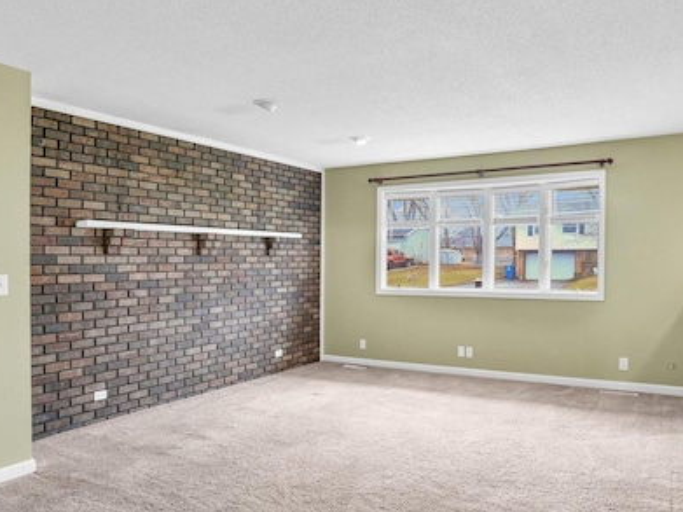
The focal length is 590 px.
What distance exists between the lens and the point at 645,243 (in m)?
5.46

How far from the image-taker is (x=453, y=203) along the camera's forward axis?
6.62m

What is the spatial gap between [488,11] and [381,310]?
4531mm

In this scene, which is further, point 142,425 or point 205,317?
point 205,317

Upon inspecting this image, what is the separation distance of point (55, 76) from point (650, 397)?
211 inches

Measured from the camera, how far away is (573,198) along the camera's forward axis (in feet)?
19.3

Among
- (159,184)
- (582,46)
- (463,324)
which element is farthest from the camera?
(463,324)

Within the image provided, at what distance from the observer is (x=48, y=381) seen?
4.20m

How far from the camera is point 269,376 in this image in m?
6.27

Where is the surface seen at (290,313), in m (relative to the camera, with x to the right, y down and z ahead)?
(-0.58, 0.66, 6.71)

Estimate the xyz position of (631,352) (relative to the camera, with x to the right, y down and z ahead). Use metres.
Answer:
(2.71, 0.90, 5.52)

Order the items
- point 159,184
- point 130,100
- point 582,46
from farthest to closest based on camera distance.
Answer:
point 159,184
point 130,100
point 582,46

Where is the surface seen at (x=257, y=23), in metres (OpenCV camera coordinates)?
(-0.40, -1.10, 2.83)

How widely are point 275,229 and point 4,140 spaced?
3305 millimetres

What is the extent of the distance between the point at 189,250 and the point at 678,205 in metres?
4.43

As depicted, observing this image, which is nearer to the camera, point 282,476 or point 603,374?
point 282,476

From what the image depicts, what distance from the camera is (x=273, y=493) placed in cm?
314

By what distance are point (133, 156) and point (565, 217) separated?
13.5 feet

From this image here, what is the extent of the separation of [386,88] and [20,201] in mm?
2345

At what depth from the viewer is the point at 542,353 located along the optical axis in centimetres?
594

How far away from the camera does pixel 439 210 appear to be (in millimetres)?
6668

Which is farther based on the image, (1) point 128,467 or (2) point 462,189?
(2) point 462,189

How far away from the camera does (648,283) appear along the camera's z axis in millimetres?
5442
